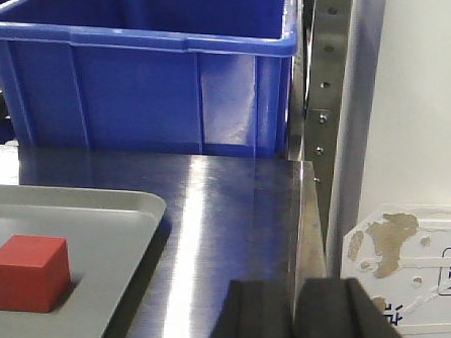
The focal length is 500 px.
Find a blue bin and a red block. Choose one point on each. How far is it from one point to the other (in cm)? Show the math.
Blue bin: pixel (150, 56), depth ≈ 54.6 cm
Red block: pixel (28, 276), depth ≈ 31.7 cm
Difference across the image ≈ 19.5 cm
Depth difference = 54.6 − 31.7 = 22.9 cm
Total distance = √(difference across the image² + depth difference²) = √(19.5² + 22.9²) = 30.1 cm
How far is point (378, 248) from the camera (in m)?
0.86
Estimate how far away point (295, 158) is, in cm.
63.8
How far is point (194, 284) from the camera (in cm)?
37.2
